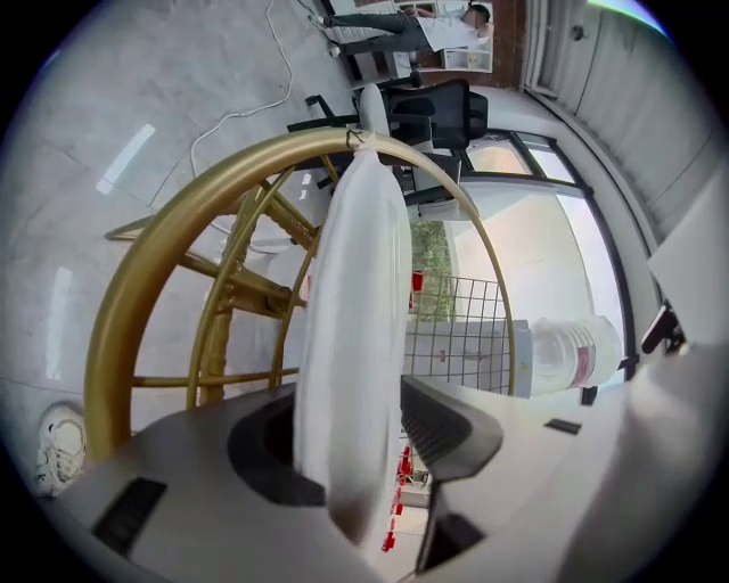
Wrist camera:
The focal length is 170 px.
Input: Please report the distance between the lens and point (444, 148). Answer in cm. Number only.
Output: 101.7
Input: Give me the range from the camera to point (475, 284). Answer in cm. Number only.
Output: 112.2
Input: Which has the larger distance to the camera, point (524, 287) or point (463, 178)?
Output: point (463, 178)
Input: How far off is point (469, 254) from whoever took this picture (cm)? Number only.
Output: 118.2
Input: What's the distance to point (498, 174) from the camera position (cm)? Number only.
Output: 117.8
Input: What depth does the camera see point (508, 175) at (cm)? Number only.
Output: 114.8
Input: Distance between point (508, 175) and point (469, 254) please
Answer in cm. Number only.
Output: 96.3
